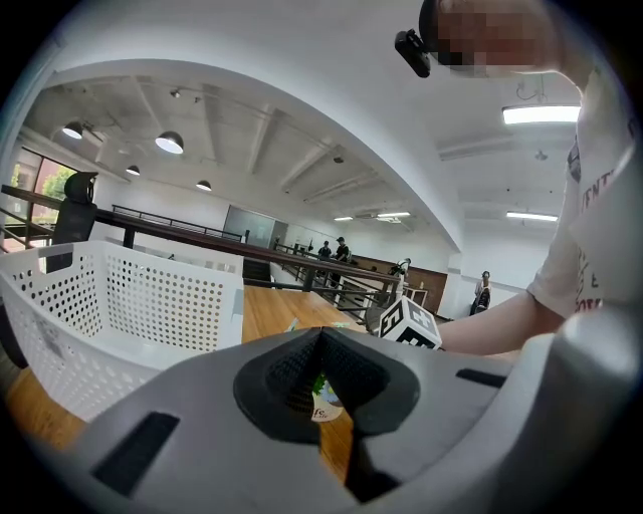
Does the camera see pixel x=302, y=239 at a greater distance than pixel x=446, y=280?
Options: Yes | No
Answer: Yes
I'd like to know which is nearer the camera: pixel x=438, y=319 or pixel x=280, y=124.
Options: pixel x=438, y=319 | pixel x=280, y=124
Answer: pixel x=280, y=124
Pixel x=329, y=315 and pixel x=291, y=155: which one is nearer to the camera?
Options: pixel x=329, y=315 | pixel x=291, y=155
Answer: pixel x=329, y=315
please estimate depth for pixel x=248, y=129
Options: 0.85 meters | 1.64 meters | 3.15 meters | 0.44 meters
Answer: 3.15 meters
